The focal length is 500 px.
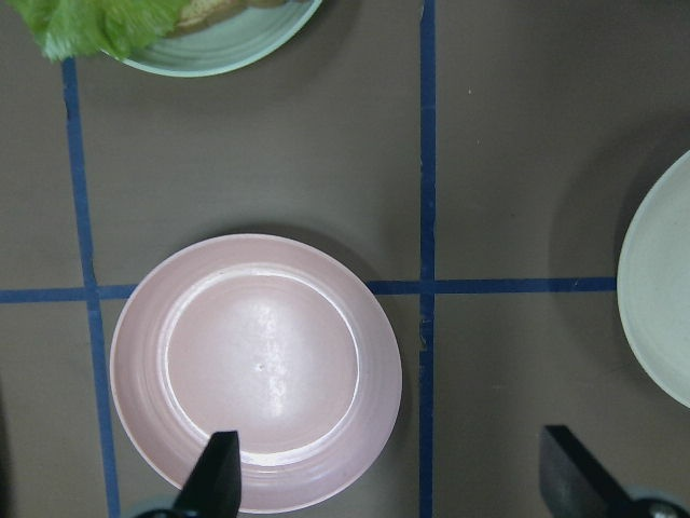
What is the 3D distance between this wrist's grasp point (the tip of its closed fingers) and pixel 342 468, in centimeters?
21.8

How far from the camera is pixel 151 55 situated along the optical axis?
1.045ft

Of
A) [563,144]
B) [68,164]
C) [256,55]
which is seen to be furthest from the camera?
[68,164]

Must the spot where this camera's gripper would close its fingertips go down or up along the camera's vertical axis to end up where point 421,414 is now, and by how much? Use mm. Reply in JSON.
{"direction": "down", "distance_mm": 55}

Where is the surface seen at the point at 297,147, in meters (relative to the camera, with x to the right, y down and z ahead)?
(-0.035, -0.077, 0.339)

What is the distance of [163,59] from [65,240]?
0.148 metres

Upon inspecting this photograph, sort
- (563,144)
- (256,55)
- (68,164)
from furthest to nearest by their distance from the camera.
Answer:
(68,164) > (563,144) > (256,55)

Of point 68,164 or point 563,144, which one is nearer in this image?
point 563,144

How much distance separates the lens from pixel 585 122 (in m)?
0.326

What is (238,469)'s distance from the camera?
0.486 ft

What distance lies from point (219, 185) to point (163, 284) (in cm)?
7.8

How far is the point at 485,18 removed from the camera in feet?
1.050

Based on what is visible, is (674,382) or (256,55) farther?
(674,382)

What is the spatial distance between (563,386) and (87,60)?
400mm

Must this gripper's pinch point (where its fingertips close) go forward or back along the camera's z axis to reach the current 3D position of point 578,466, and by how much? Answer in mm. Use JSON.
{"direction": "back", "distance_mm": 38}

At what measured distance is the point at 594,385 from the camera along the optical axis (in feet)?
1.162

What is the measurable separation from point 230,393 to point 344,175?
0.583 ft

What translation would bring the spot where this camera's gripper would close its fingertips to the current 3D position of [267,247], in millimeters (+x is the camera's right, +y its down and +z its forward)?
(-66, -66, 175)

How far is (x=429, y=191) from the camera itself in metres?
0.339

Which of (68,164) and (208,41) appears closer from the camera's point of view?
(208,41)

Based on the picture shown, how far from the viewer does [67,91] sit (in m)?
0.342

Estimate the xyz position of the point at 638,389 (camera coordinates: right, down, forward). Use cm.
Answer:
(20.6, 9.0, 35.3)

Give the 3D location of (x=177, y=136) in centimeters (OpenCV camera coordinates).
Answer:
(-11.7, -8.5, 34.3)

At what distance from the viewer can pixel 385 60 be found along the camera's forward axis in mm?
327

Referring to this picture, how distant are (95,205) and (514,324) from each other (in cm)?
30.7

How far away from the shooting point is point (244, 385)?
364mm

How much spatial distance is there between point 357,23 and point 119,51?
150 millimetres
